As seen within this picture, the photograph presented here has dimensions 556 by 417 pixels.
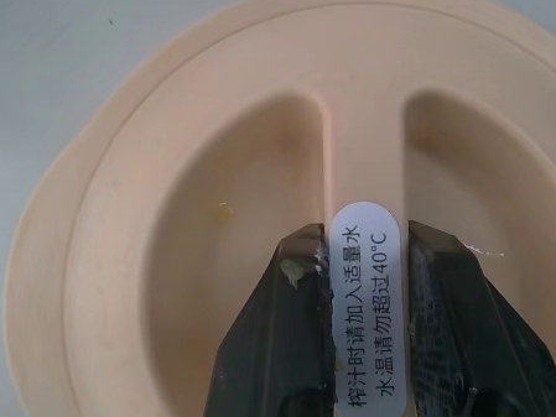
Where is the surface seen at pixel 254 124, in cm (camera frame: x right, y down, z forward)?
(-0.5, -1.8, 10.4)

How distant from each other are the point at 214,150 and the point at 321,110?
0.023m

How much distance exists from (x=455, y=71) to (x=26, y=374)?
4.27 inches

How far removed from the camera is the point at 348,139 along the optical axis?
9.6 cm

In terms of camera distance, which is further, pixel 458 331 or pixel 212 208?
pixel 212 208

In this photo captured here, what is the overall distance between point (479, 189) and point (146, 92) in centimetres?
7.7

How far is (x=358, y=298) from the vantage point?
0.087 m

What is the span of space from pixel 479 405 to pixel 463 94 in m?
0.064

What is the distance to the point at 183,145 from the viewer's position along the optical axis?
100 mm

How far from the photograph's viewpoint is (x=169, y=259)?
0.101m

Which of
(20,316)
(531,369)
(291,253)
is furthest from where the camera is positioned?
(20,316)

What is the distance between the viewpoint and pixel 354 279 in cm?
8.8

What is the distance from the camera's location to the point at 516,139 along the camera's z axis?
0.097m

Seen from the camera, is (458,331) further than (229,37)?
No

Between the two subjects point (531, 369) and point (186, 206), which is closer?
point (531, 369)

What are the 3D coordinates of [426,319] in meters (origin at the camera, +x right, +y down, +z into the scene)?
(0.024, 0.018, 0.077)

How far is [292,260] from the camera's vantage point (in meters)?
0.080

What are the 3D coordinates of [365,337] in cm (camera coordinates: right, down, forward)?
(1.6, 2.3, 8.6)

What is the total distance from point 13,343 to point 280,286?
6.5cm

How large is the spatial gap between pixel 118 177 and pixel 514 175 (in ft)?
0.271

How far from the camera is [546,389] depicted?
60mm

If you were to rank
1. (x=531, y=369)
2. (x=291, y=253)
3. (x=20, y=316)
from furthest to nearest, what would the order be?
(x=20, y=316)
(x=291, y=253)
(x=531, y=369)

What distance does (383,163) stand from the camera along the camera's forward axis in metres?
0.094
